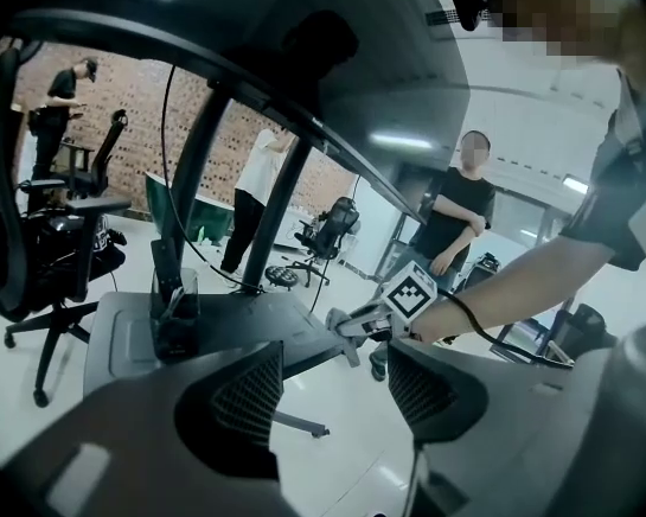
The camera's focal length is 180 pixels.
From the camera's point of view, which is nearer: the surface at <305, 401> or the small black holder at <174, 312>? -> small black holder at <174, 312>
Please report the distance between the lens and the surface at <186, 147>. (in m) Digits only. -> 0.247
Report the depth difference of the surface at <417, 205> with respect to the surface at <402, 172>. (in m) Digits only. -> 0.137
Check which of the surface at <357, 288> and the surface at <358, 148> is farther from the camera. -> surface at <357, 288>
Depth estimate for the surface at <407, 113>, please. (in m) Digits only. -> 0.330
